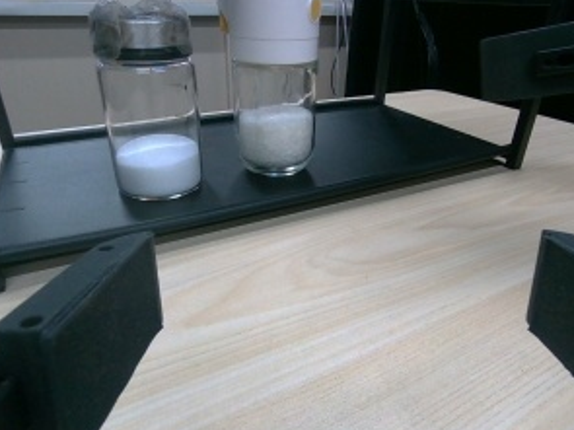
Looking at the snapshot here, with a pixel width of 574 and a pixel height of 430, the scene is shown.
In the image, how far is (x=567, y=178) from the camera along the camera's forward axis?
0.35 metres

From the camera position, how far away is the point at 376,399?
0.15 m

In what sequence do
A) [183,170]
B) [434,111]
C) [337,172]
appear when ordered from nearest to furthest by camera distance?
[183,170], [337,172], [434,111]

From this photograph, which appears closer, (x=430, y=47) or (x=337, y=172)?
(x=337, y=172)

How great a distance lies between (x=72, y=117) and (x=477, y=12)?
135.4cm

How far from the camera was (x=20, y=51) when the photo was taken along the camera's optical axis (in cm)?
135.6

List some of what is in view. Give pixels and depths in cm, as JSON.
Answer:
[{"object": "jar", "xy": [275, 82], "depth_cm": 27.4}, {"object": "shaker", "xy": [146, 111], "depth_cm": 25.0}]

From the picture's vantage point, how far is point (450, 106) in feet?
1.90

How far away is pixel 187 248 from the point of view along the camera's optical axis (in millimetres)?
247

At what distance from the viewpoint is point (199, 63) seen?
1.62 meters

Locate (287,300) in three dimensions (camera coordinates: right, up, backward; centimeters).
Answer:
(0.0, -4.2, -20.5)

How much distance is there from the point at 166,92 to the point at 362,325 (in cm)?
17.1

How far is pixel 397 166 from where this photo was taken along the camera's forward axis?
1.112 feet

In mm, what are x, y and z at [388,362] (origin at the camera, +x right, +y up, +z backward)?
(42, -61, -170)

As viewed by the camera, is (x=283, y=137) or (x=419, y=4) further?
(x=419, y=4)

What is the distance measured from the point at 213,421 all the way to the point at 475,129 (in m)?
0.44

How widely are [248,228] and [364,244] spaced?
0.07m

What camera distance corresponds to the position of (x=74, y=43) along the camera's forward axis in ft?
4.63
